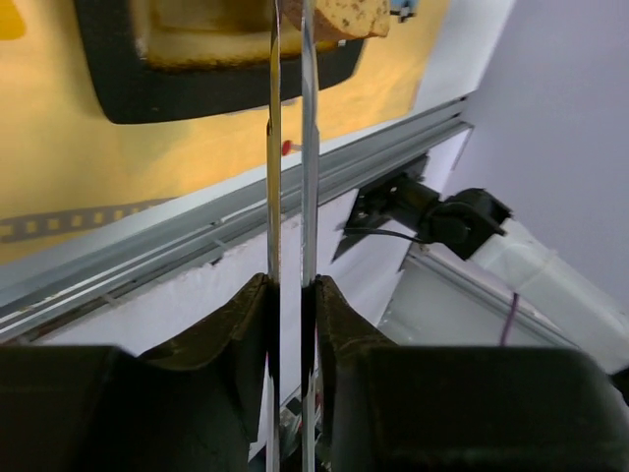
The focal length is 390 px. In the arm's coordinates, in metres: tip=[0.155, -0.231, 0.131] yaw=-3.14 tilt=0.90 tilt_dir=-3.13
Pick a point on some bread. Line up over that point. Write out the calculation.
Bread: at (339, 19)
Where the gripper would land: (117, 163)
Error right in the image ≈ 0.081 m
Error up in the image ≈ 0.062 m
Image right, in the arm's axes = (cos(yaw), sin(yaw)) = (cos(-3.14), sin(-3.14)) = (-1.000, -0.002)
Image up, in the arm's axes = (-sin(yaw), cos(yaw)) = (0.002, -1.000)
Move = error right × image right + error up × image up = 0.081 × (-1.000, -0.002) + 0.062 × (0.002, -1.000) = (-0.081, -0.062) m
New position = tip + move = (0.155, -0.231) + (-0.081, -0.062) = (0.074, -0.293) m
Length of the move = √((-0.081)² + (-0.062)²) = 0.102 m
Lined up to begin with (within 0.02 m)? 0.102 ≥ 0.02, so no
